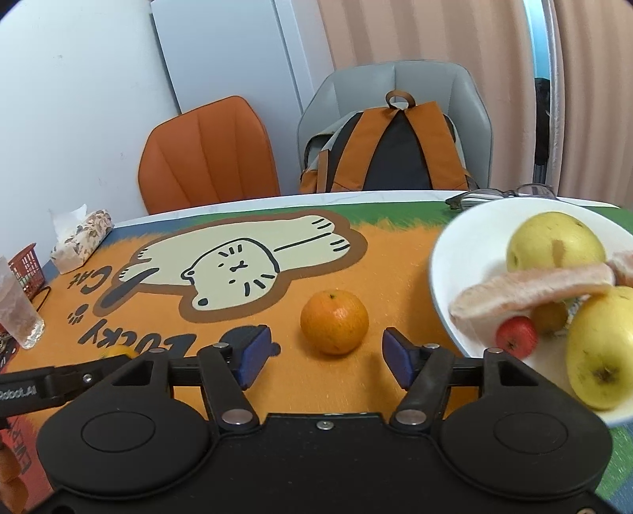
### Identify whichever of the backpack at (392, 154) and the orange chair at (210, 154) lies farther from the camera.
orange chair

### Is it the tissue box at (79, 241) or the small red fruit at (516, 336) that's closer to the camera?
small red fruit

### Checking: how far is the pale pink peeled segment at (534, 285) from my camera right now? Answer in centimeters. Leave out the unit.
12.2

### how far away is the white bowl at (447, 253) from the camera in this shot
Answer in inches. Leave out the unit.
7.4

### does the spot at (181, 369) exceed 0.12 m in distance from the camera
no

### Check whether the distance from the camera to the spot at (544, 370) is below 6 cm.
no

